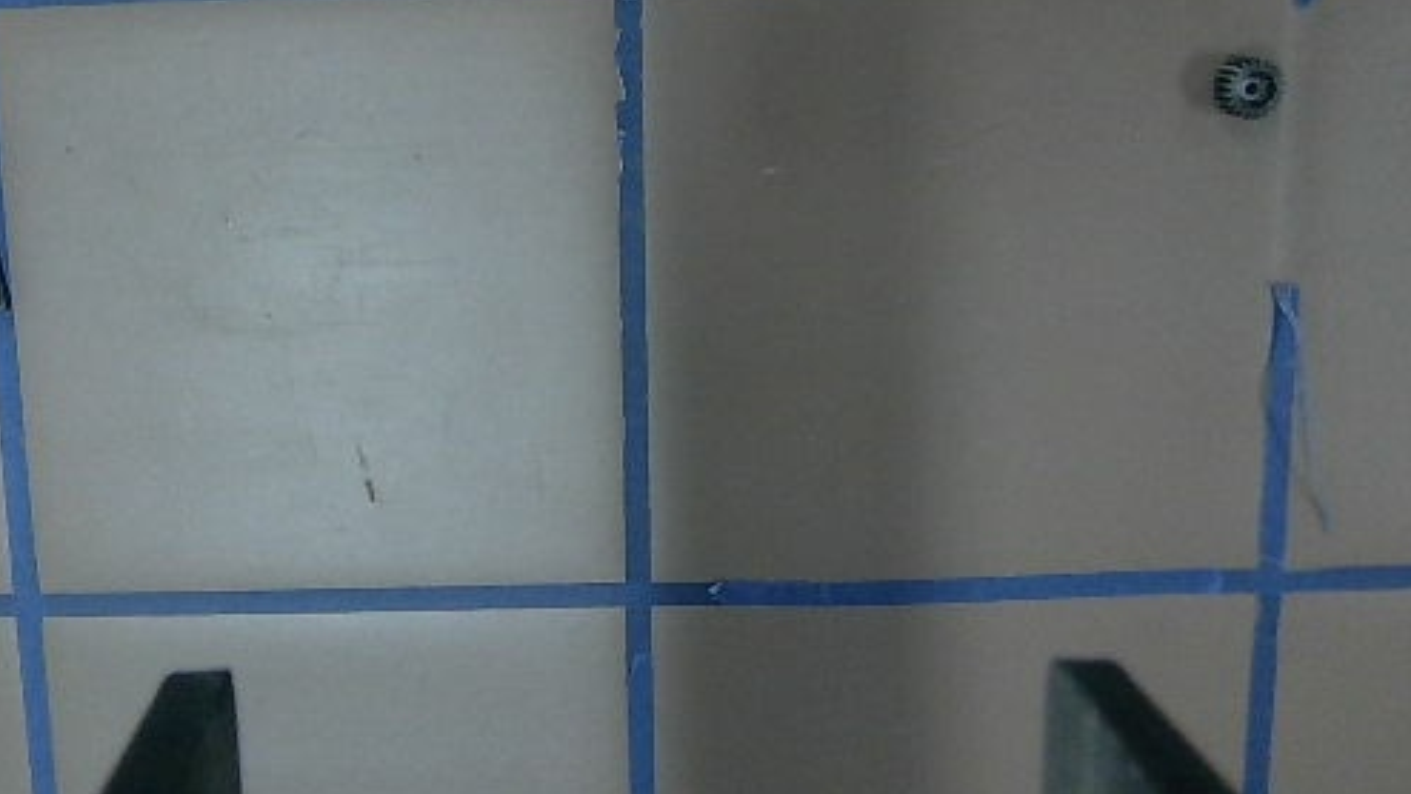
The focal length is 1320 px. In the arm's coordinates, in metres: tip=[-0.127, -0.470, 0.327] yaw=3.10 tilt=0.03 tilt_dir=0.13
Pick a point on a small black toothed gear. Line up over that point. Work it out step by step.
Small black toothed gear: at (1249, 84)
Spot straight below the gripper: (595, 263)
Gap right in the picture ~ 0.234 m
Gap up in the picture ~ 0.061 m
Picture right, in the arm's axes = (cos(yaw), sin(yaw)) = (cos(3.10), sin(3.10)) = (-0.999, 0.042)
Picture up, in the arm's axes = (-sin(yaw), cos(yaw)) = (-0.042, -0.999)
Move = gap right * picture right + gap up * picture up = 0.234 * (-0.999, 0.042) + 0.061 * (-0.042, -0.999) = (-0.236, -0.051) m
Target = tip + move = (-0.127, -0.470) + (-0.236, -0.051) = (-0.363, -0.521) m
Length of the move = sqrt((-0.236)**2 + (-0.051)**2) = 0.241 m
Already lined up (within 0.02 m)? 0.241 >= 0.02, so no
